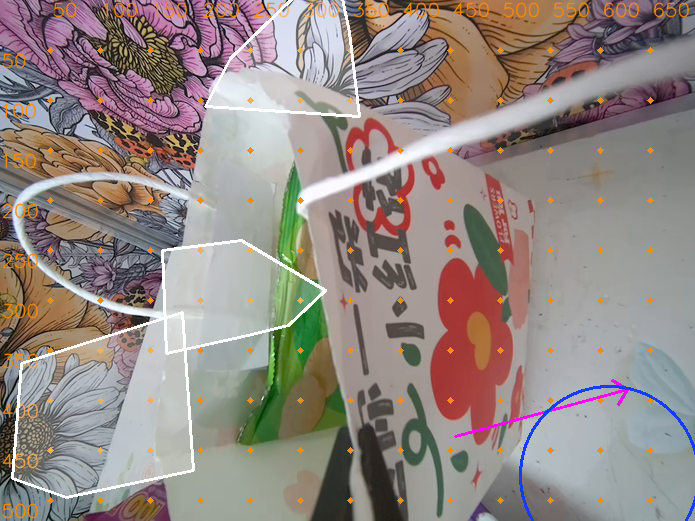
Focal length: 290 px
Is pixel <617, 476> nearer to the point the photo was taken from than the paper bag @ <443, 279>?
No.

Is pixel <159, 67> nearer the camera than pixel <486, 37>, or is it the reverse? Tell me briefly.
Pixel <486, 37>, it seems.

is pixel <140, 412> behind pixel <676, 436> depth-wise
Yes.

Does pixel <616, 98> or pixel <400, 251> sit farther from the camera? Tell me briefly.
Pixel <616, 98> is deeper.

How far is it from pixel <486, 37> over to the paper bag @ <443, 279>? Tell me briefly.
About 27.8 cm apart.

